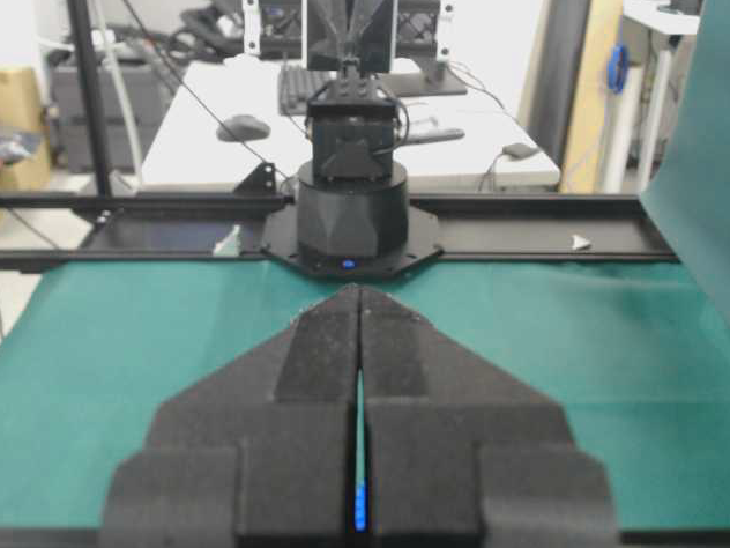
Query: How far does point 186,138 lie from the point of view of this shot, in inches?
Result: The camera is 46.3 in from point 186,138.
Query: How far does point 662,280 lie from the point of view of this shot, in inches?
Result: The camera is 31.1 in from point 662,280.
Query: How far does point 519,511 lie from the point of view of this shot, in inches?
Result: The camera is 3.1 in from point 519,511.
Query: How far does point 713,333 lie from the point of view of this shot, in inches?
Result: The camera is 27.6 in from point 713,333.
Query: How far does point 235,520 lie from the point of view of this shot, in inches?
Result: The camera is 3.1 in from point 235,520.
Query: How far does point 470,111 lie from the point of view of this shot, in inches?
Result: The camera is 52.3 in from point 470,111.
